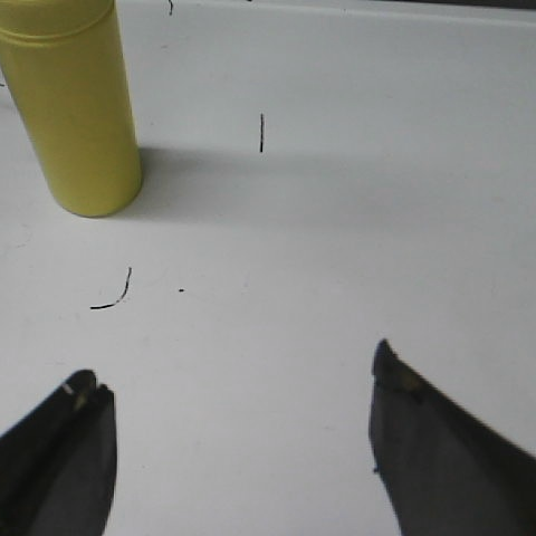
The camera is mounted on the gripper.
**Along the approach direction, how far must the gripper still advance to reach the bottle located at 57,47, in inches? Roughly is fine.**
7 in.

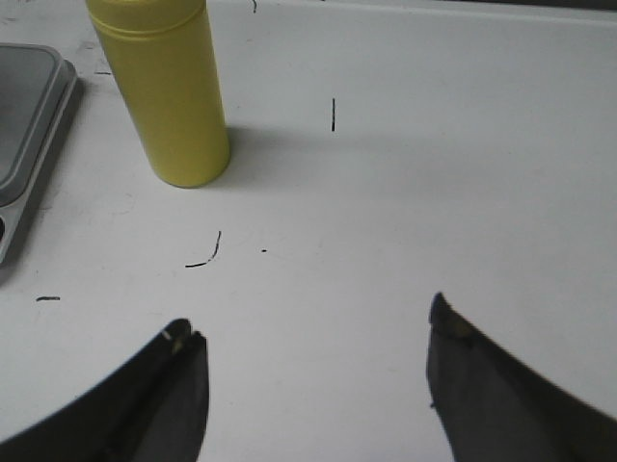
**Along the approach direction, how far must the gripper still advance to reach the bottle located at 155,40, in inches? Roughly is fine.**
7 in.

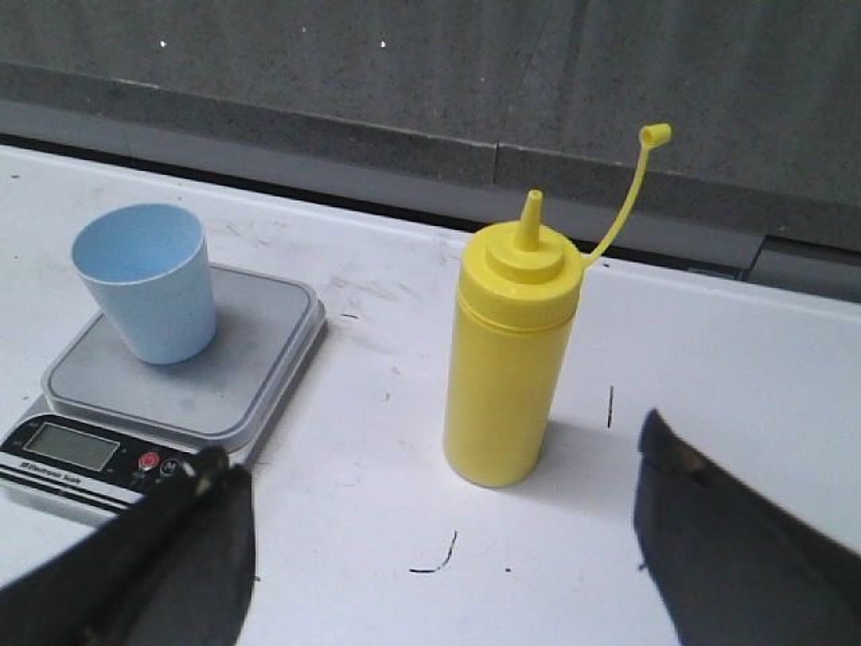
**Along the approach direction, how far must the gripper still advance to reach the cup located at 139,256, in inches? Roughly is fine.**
12 in.

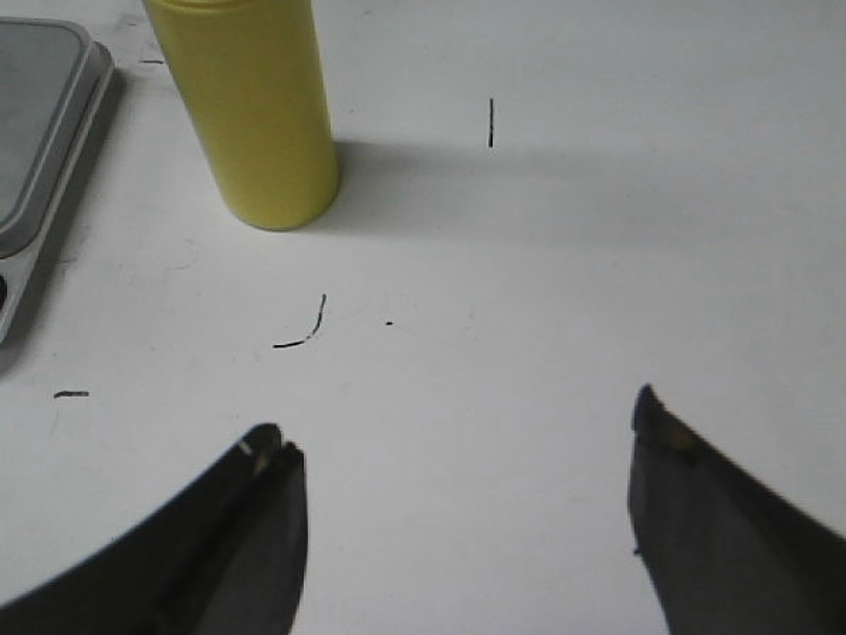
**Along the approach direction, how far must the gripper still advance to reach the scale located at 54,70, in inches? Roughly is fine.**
11 in.

